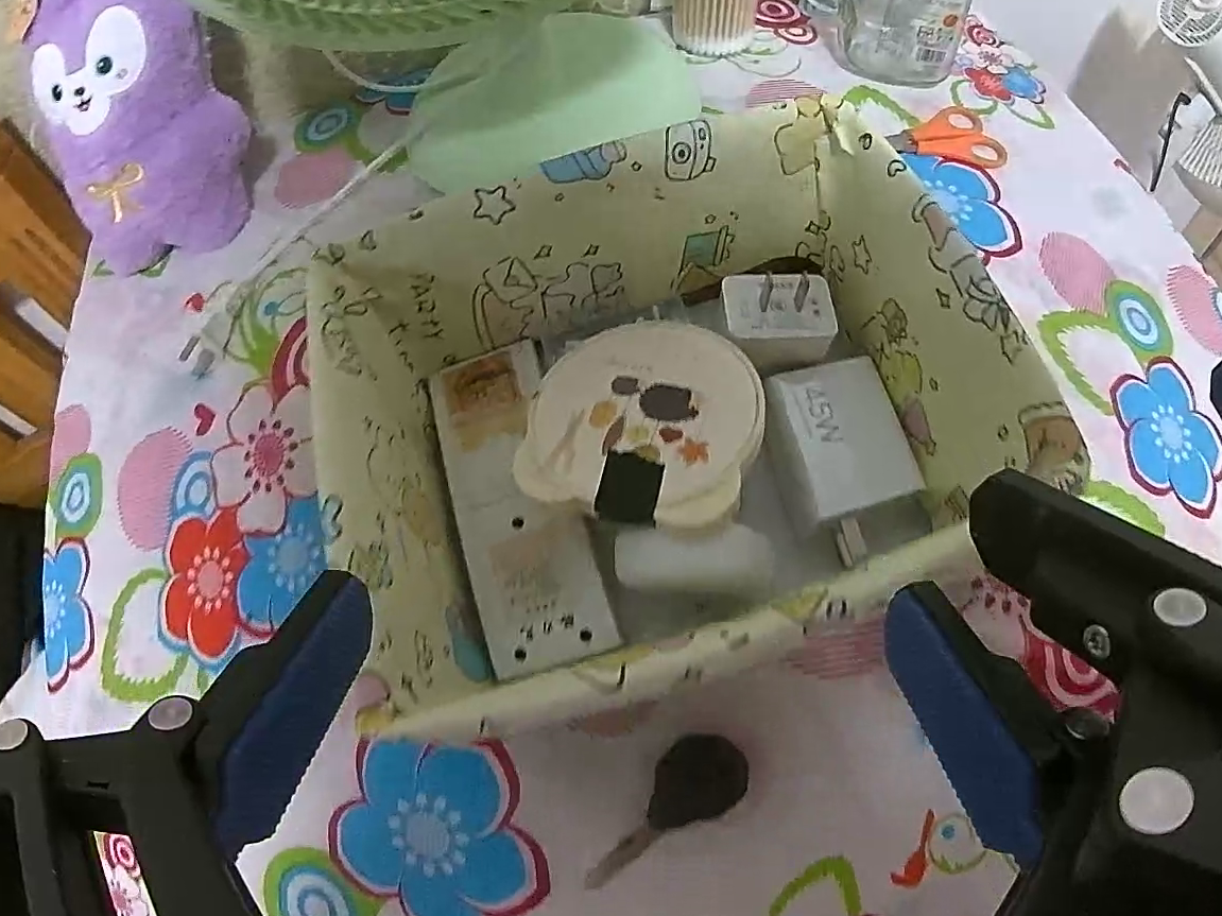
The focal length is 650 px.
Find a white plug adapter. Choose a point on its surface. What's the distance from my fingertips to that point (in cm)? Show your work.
Where the fingertips would meet: at (622, 565), depth: about 13.1 cm
White plug adapter: at (777, 308), depth: about 22.1 cm
Forward = object depth - fingertip depth = 22.1 - 13.1 = 9.0 cm
Right of the fingertips: about 5.4 cm
Down from the fingertips: about -6.5 cm
Total distance = sqrt(forward^2 + right^2 + down^2) = sqrt(9.0^2 + 5.4^2 + (-6.5)^2) = 12.3 cm
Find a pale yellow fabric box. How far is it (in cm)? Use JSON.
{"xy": [597, 207], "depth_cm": 21.0}
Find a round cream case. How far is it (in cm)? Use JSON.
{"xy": [650, 412], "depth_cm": 19.8}
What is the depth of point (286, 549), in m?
0.247
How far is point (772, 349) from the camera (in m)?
0.222
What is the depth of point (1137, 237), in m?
0.292
